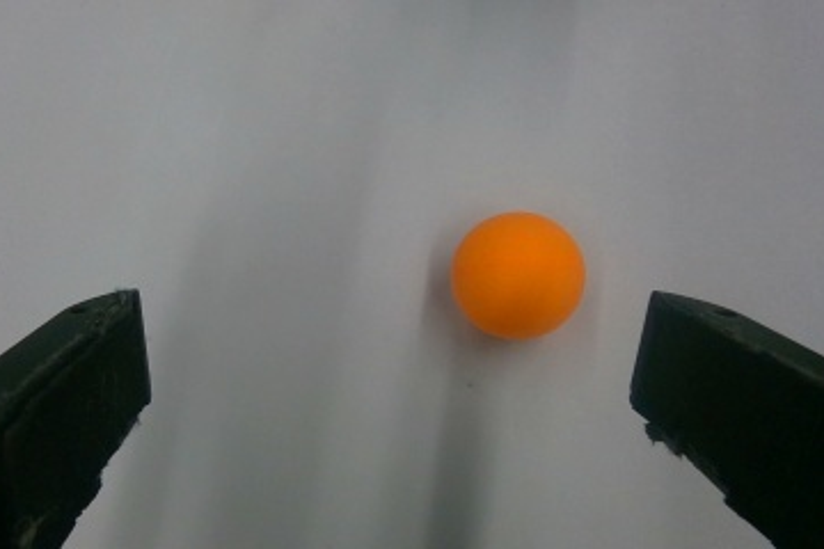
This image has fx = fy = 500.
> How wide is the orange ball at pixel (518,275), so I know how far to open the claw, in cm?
3.9 centimeters
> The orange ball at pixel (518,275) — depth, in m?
0.144 meters
